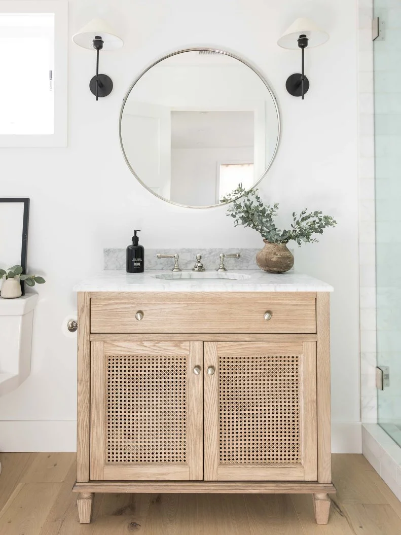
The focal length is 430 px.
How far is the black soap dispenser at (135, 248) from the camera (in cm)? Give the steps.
Edges: (135, 229), (135, 273)
Physical size: about 19.4 cm
Apparent size = 273 - 229 = 44 px
Distance = focal length * physical size / apparent size = 430 * 19.4 / 44 = 189.6 cm
